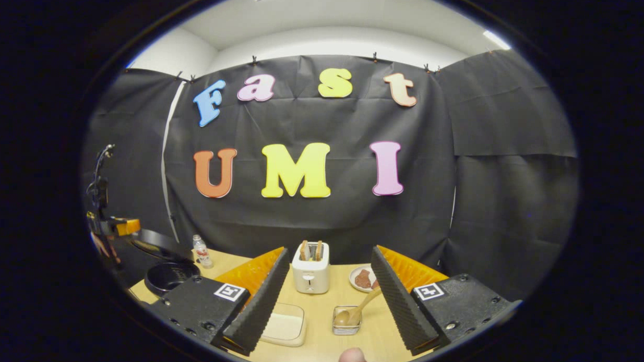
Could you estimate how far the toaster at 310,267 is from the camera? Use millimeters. 489 mm
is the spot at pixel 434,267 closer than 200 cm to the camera yes
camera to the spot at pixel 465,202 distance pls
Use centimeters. 67.9 cm
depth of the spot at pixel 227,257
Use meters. 0.720 m
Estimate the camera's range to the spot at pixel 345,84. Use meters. 0.871 m
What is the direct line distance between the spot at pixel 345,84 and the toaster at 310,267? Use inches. 42.9 in
